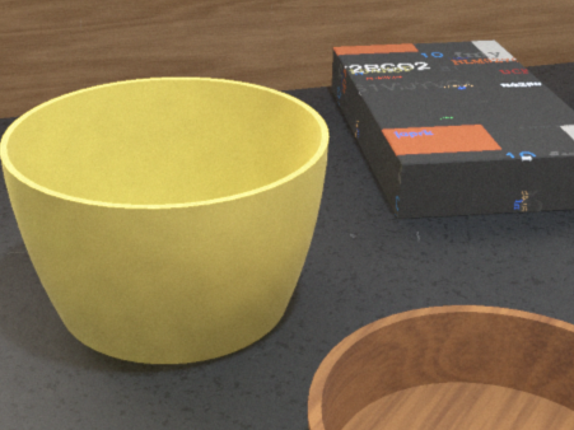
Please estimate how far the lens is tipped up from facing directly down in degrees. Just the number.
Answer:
62
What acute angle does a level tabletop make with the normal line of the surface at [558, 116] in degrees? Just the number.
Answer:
90
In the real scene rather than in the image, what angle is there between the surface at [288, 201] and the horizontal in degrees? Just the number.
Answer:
87
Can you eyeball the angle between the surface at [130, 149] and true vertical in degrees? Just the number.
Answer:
9
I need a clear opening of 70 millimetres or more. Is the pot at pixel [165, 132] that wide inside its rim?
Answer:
yes
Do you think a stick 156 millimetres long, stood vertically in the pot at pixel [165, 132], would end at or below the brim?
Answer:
no
